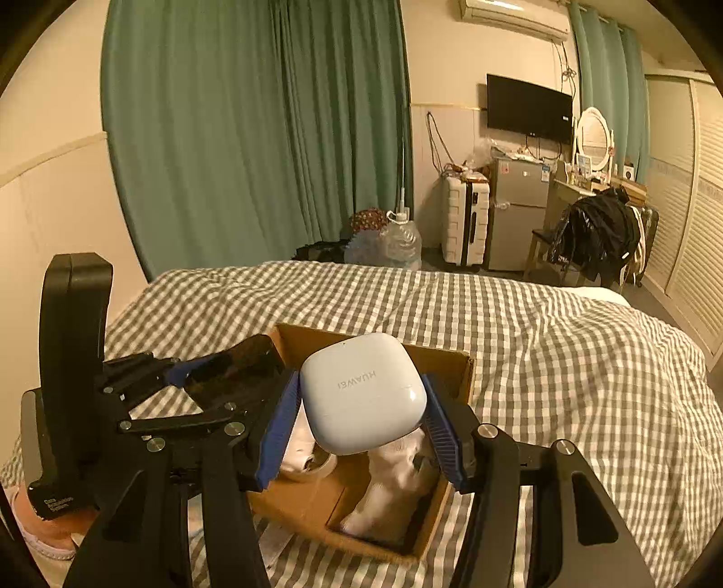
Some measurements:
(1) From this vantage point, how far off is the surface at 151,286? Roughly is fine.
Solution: 14 inches, roughly.
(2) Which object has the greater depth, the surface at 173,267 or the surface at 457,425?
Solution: The surface at 173,267 sits farther back.
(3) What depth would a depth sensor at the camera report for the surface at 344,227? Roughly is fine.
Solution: It's about 90 inches away.
